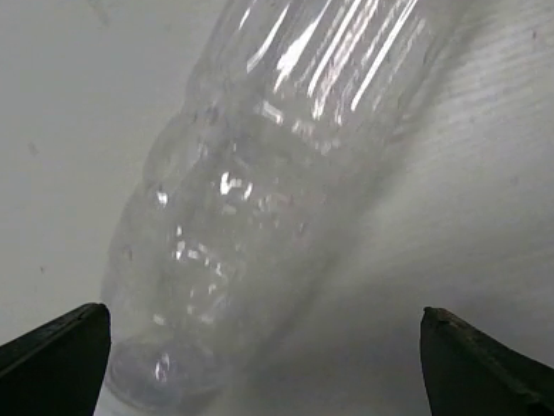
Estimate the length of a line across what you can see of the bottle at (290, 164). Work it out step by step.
Physical size ≈ 8.0 cm
Opposite edges: (182, 108), (366, 203)
Apparent size = √((366 − 182)² + (203 − 108)²) = 207 px
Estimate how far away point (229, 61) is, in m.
0.208
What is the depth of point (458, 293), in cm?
19.8
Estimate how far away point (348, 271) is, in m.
0.208
